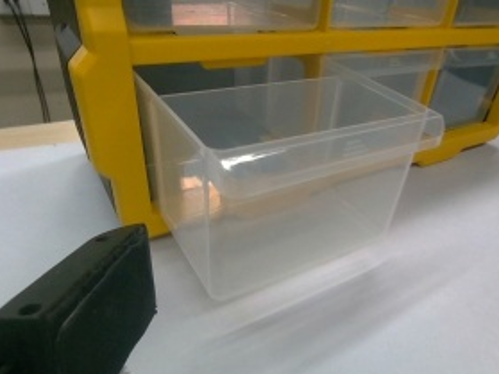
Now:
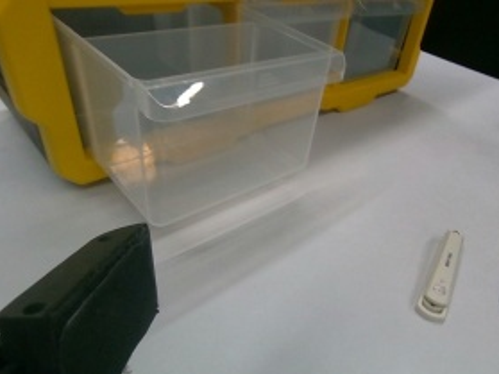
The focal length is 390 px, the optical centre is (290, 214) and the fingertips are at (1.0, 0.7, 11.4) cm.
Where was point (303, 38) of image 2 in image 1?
[392, 95]
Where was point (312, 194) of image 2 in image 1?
[391, 263]
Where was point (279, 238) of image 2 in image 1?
[352, 318]
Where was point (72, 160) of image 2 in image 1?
[139, 214]
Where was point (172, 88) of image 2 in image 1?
[246, 159]
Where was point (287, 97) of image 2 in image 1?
[371, 163]
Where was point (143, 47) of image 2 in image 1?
[220, 102]
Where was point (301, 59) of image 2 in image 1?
[392, 124]
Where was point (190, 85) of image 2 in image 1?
[266, 155]
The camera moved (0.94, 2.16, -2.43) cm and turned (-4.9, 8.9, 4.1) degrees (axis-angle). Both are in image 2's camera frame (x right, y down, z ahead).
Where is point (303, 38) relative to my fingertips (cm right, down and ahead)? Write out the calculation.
Same point in image 1: (392, 95)
Lens distortion: small
Without the rotation = (392, 95) rotated by (4.9, -8.9, -4.1) degrees = (322, 56)
Shift in x = 322 - 303 = 19 px
Pixels from centre = 322 - 290 = 32 px
Depth = (focal length · move right - pixels from centre · move ahead) / shift = (390 · 0.94 - 32 · (-2.43)) / 19 = (366.6 - (-77.76)) / 19 = 444.36 / 19 = 23.4 cm
Right of the camera = (x - centre x) · depth / focal length = (303 - 290) · 23.4 / 390 = 0.8 cm
Down from the camera = (y - centre y) · depth / focal length = (38 - 214) · 23.4 / 390 = -10.6 cm
From the fingertips = (right, down, depth) - fingertips = (0.8, -10.6, 23.4) - (1.0, 0.7, 11.4) = (-0.2, -11.3, 12.0) cm
Between the fingers? no
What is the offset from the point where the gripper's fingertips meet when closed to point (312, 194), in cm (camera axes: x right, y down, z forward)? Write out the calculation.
Same point in image 1: (391, 263)
Lens distortion: small
Without the rotation = (391, 263) rotated by (4.9, -8.9, -4.1) degrees = (330, 224)
Shift in y = 224 - 194 = 30 px
Pixels from centre = 224 - 214 = 10 px
Depth = (focal length · move down - pixels from centre · move ahead) / shift = (390 · 2.16 - 10 · (-2.43)) / 30 = (842.4 - (-24.3)) / 30 = 866.7 / 30 = 28.9 cm
Right of the camera = (x - centre x) · depth / focal length = (312 - 290) · 28.9 / 390 = 1.6 cm
Down from the camera = (y - centre y) · depth / focal length = (194 - 214) · 28.9 / 390 = -1.5 cm
From the fingertips = (right, down, depth) - fingertips = (1.6, -1.5, 28.9) - (1.0, 0.7, 11.4) = (0.6, -2.2, 17.5) cm
Between the fingers? no
